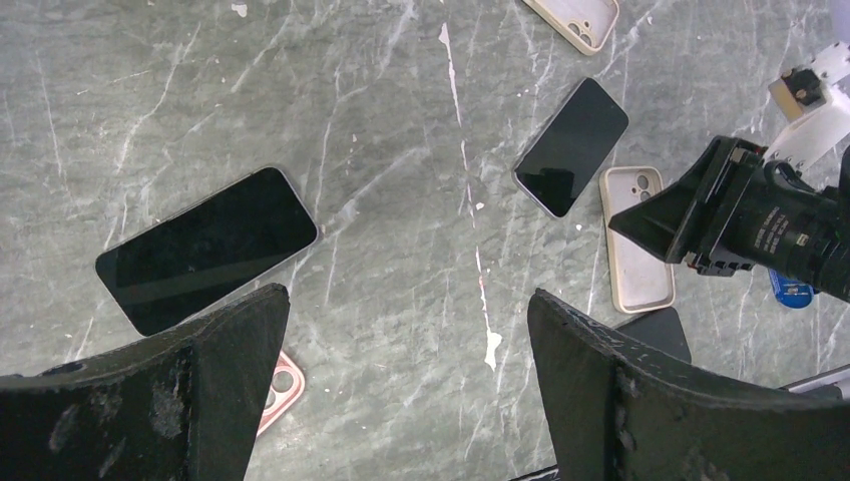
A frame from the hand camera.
From the camera's point of view, does the phone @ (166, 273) need to move closer or farther to get to the beige case @ (629, 184)?
Options: farther | closer
farther
gripper close to the beige case @ (629, 184): should it move right or left to back off?
Options: right | left
left
gripper close to the phone: should it move right or left to line up?
Options: left | right
left
With the beige case @ (629, 184) as the fixed target, is the phone moved down or up in the image?
Options: down | up
up
